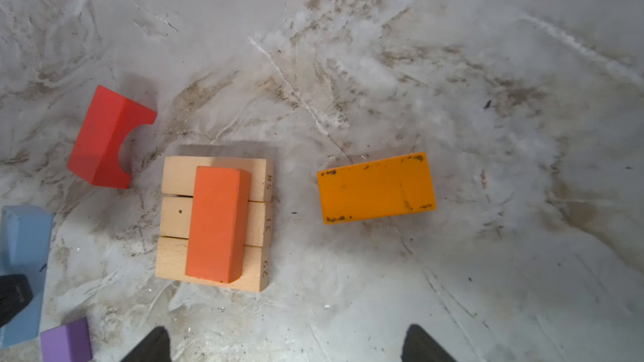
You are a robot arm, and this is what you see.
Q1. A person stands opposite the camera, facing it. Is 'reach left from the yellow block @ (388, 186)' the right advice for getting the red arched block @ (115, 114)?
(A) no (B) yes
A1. A

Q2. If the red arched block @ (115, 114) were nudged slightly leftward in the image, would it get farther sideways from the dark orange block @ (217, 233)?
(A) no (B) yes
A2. B

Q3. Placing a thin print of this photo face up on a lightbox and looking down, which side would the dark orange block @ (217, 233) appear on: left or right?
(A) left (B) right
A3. A

